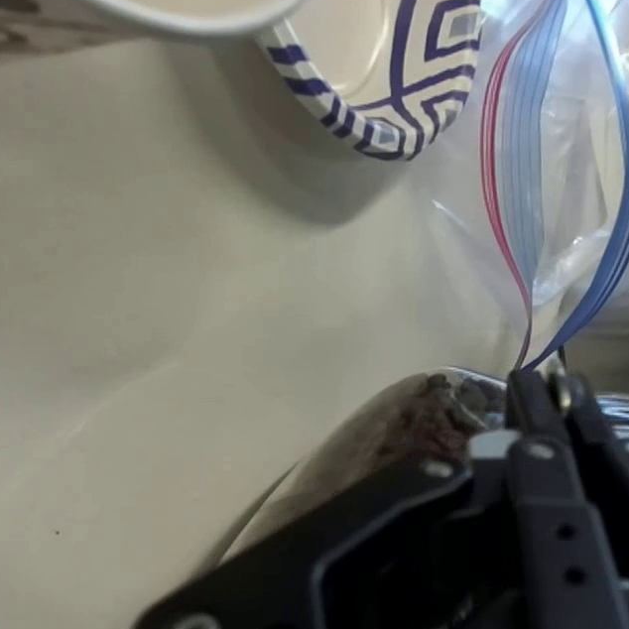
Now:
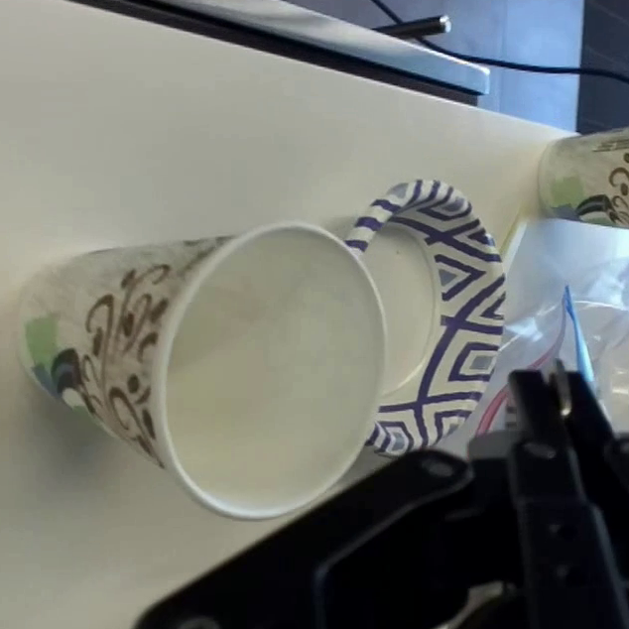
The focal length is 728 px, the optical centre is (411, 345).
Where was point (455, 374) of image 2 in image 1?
[433, 49]
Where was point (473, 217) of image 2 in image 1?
out of view
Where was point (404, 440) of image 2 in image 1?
[393, 131]
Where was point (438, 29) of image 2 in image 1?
out of view
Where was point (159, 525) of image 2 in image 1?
[66, 296]
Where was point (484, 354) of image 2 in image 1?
[463, 13]
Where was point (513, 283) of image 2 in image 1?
out of view
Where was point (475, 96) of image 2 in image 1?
out of view
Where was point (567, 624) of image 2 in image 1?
on the gripper
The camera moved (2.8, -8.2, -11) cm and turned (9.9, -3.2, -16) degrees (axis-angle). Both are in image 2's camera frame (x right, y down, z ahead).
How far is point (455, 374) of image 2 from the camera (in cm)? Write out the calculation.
Match in image 1: (433, 49)
Lens distortion: small
Corrected for the turn = (433, 49) rotated by (-9.9, 3.2, 16) degrees = (532, 206)
Shift in y = 206 - 374 = -168 px
Pixels from centre = 206 - 345 = -139 px
Depth = (focal length × move down - pixels from centre × move ahead) / shift = (728 × (-8.2) - (-139) × (-11)) / (-168) = (-5969.6 - 1529) / (-168) = -7498.6 / (-168) = 44.6 cm
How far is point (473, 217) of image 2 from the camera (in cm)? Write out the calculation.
Match in image 1: out of view, so can't triangulate
Depth ≈ 41.1 cm
